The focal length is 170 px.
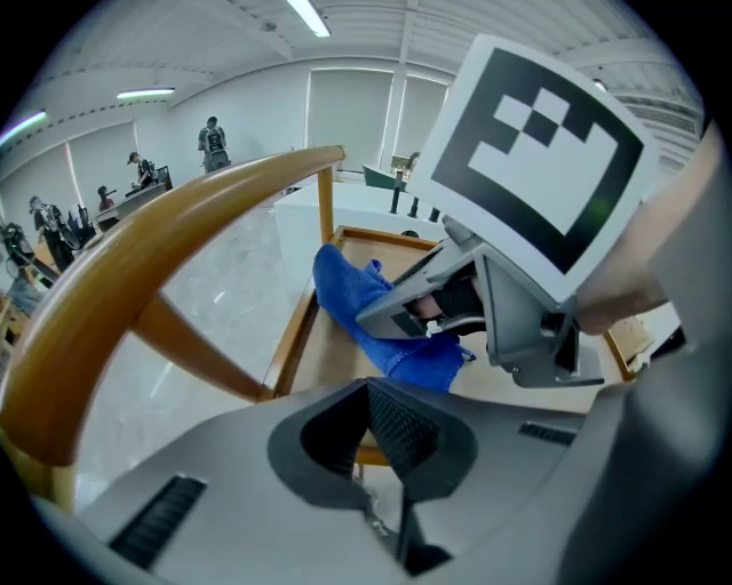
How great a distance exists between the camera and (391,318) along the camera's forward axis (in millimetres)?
116

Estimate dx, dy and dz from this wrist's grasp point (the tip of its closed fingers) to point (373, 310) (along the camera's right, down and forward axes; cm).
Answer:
(-0.2, -4.1, 1.6)

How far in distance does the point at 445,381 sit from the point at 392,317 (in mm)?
71

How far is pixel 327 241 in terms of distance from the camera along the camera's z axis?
257 millimetres

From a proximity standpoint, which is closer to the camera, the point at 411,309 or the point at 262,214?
the point at 411,309

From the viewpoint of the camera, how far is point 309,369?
136 mm

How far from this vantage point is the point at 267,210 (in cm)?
211.1

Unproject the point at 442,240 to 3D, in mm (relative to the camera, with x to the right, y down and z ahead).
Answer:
(378, -263, 789)

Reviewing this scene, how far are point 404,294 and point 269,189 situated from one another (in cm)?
10.4

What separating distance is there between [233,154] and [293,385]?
460.3cm

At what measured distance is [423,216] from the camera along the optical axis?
31.25 inches

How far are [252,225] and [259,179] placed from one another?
2.256 metres

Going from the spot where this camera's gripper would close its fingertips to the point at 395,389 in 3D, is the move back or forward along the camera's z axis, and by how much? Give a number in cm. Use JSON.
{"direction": "back", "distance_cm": 3.8}

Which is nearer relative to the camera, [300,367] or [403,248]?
[300,367]

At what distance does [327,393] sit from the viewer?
67 mm

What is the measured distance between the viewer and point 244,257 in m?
1.313

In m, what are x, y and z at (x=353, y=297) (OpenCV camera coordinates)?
(-0.010, 0.003, 0.149)

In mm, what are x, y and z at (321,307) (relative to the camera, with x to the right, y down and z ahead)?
(-46, 15, 180)

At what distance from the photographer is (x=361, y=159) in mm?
2898

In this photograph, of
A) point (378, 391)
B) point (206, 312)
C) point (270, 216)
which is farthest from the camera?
point (270, 216)

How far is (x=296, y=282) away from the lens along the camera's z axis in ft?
3.381

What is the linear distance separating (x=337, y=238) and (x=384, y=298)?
167mm

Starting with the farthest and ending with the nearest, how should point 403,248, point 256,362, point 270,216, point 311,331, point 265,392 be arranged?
point 270,216
point 256,362
point 403,248
point 311,331
point 265,392

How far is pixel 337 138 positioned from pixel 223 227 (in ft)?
12.809

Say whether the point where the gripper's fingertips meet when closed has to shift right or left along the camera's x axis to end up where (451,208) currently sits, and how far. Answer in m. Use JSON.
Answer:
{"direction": "right", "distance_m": 0.023}

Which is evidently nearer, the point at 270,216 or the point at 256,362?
the point at 256,362

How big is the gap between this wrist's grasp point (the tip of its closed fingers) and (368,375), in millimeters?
34
